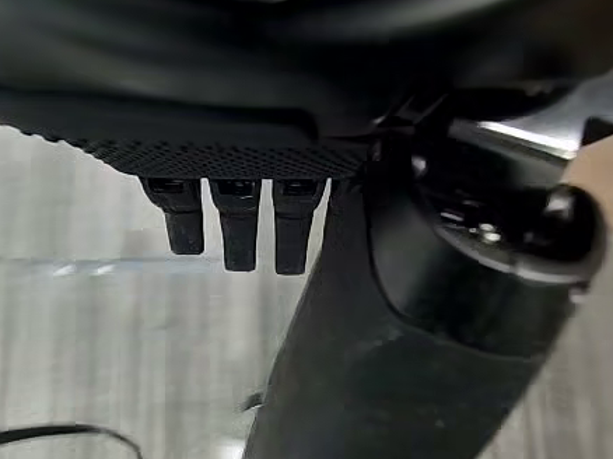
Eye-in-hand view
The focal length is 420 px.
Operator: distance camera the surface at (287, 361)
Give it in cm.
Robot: 8.4 centimeters
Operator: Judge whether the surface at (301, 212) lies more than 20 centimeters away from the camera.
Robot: Nope
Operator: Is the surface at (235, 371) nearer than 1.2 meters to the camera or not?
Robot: Yep
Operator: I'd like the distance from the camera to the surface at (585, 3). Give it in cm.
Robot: 4.7 centimeters
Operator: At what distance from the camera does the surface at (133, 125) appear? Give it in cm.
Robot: 5.9 centimeters
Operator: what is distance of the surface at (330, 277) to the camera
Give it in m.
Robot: 0.070 meters
